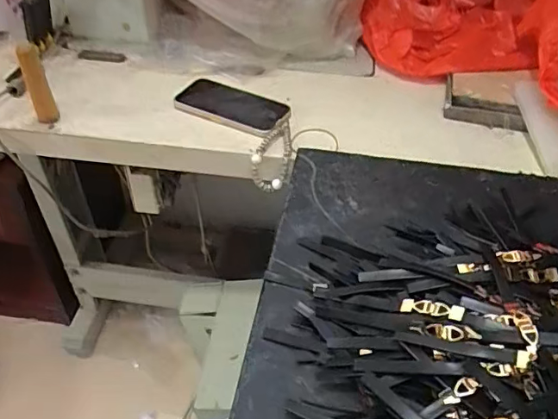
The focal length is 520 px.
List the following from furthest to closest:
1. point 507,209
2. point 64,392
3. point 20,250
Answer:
point 64,392 > point 20,250 > point 507,209

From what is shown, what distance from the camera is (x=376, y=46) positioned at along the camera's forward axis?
86.1 cm

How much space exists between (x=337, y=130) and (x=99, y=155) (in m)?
0.325

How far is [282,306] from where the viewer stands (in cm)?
47.7

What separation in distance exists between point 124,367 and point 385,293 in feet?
3.412

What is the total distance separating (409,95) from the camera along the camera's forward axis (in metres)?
0.782

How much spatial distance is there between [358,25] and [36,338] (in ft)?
3.552

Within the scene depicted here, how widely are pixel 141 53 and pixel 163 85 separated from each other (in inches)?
3.93

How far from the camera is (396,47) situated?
848mm

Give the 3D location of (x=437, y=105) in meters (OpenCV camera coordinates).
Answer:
(0.230, -0.151, 0.757)

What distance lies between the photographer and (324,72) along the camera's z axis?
2.839 feet

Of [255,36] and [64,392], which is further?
[64,392]

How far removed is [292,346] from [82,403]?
1.020 m

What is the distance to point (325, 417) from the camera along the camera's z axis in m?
0.392

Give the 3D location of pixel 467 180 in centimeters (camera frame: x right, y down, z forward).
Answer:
(22.1, -3.4, 61.1)

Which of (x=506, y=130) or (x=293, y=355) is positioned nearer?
(x=293, y=355)

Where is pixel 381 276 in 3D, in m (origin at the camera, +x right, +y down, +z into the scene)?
(0.090, 0.058, 0.452)

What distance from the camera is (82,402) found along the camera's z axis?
127.2 cm

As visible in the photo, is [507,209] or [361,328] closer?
[361,328]

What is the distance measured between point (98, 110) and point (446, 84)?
1.672ft

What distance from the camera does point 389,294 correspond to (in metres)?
0.441

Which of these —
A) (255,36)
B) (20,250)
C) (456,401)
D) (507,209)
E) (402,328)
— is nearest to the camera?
(456,401)

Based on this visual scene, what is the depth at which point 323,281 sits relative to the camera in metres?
0.489
